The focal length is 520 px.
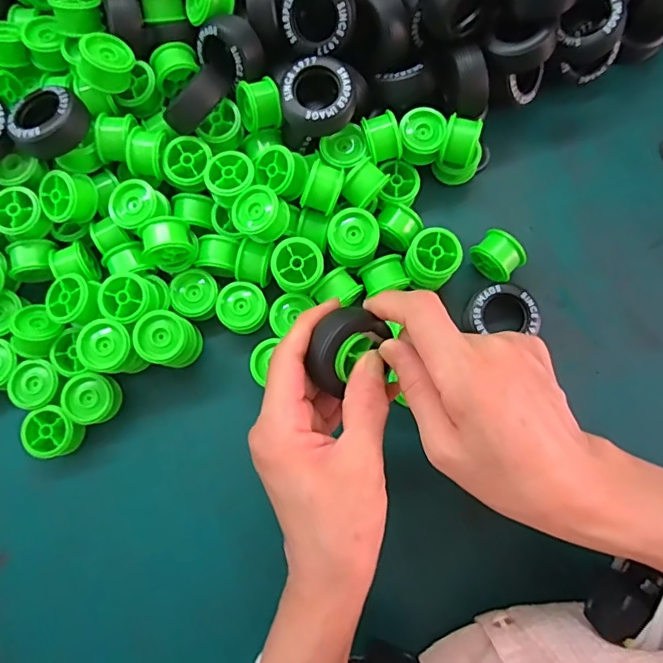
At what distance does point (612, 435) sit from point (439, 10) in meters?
0.32

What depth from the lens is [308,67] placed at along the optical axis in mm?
333

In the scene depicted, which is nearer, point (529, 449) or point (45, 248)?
point (529, 449)

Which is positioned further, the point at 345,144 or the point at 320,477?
the point at 345,144

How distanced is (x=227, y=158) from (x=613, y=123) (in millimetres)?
296

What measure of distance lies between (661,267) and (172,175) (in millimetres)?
360

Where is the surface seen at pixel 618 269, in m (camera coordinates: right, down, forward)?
(0.213, -0.047, 0.387)

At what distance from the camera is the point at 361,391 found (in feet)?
0.89

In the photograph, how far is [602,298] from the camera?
0.39 m

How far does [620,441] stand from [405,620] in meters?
0.20

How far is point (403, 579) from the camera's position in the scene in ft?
1.17

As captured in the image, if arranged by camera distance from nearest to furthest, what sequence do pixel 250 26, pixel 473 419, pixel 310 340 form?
pixel 473 419 → pixel 310 340 → pixel 250 26

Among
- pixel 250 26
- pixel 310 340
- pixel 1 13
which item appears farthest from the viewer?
pixel 1 13

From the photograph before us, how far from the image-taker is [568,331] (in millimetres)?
389

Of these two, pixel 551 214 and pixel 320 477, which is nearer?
pixel 320 477

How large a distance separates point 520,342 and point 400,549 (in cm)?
18.3

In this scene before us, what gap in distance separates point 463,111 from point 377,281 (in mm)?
133

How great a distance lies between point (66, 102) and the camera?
12.69 inches

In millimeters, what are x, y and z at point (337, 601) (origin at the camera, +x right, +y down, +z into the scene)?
(3, 128, 255)

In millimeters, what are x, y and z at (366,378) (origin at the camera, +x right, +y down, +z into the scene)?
(18, 24, 274)

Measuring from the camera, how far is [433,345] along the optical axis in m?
0.25

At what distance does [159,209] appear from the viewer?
13.91 inches

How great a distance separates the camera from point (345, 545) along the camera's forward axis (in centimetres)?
25.1
